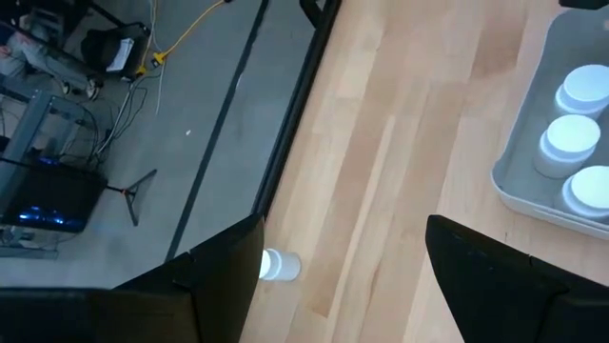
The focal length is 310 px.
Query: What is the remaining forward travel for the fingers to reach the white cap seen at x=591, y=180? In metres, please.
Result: 0.136 metres
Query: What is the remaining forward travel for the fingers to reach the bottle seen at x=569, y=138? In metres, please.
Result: 0.163 metres
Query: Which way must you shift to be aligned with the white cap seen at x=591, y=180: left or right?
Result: right
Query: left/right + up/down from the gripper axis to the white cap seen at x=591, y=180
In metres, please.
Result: right 0.221 metres / down 0.034 metres
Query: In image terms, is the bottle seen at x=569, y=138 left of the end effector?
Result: no
